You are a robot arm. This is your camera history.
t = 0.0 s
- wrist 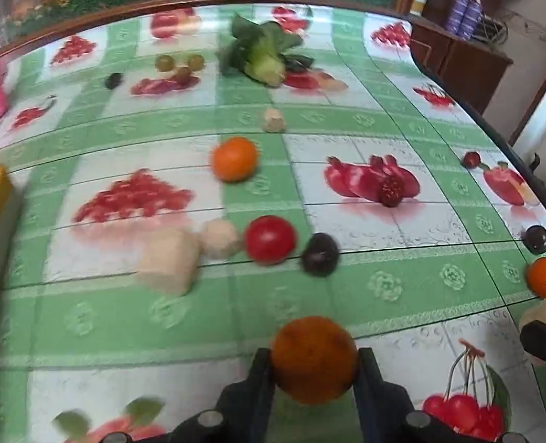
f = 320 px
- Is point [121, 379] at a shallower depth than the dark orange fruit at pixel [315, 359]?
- no
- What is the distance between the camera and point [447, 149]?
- 32.2 cm
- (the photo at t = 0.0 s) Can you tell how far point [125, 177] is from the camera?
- 24.6 cm
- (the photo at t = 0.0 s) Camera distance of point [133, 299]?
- 17.7 cm
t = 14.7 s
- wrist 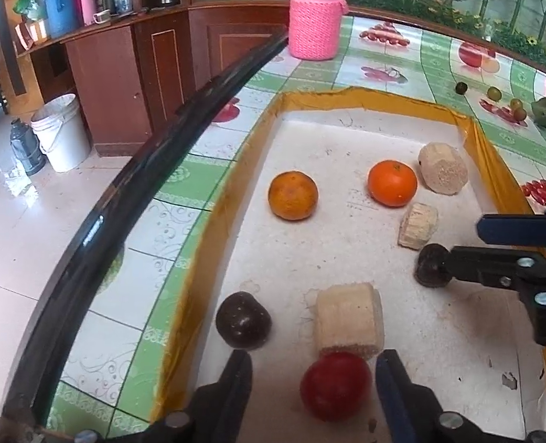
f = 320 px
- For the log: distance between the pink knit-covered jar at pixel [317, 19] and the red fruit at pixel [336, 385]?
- 46.1 cm
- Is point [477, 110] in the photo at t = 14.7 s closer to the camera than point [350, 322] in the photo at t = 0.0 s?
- no
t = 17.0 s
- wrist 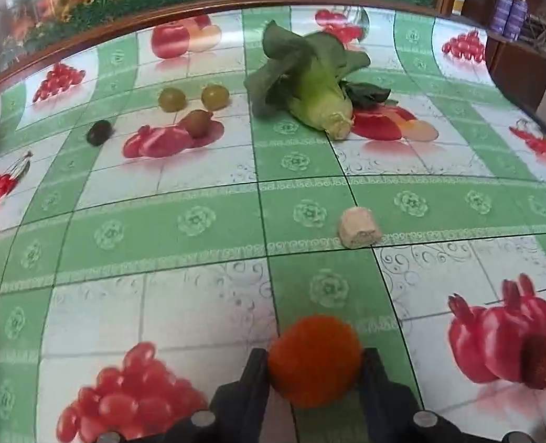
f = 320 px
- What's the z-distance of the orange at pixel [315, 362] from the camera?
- 9.7 cm
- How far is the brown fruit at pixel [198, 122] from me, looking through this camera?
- 24.4 cm
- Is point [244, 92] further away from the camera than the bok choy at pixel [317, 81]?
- yes
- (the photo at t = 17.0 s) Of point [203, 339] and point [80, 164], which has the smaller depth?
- point [203, 339]
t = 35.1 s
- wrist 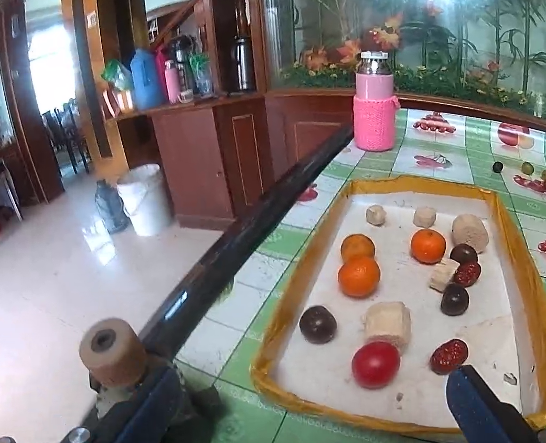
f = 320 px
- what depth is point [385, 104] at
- 51.6 cm
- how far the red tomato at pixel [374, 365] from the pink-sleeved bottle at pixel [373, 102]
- 46.9 cm
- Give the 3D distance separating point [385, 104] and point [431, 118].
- 20.5 cm
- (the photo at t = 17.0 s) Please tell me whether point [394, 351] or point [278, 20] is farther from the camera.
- point [278, 20]
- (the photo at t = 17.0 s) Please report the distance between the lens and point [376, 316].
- 14.5 cm
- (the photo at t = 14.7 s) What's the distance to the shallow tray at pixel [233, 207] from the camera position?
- 19.4 cm
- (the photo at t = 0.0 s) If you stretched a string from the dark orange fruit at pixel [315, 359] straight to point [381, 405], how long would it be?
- 2.8 cm
